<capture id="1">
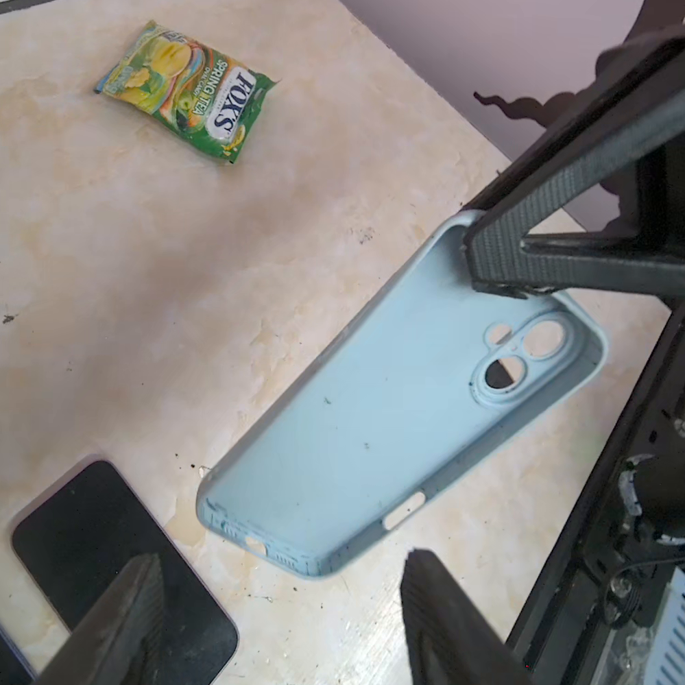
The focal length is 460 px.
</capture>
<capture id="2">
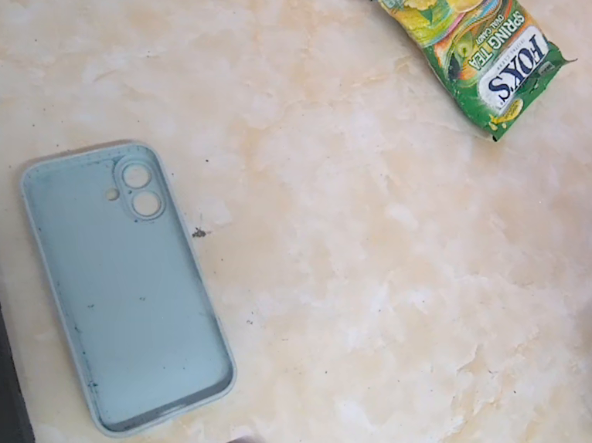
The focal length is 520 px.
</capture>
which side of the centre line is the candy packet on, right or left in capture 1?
left
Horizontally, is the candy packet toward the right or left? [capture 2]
right
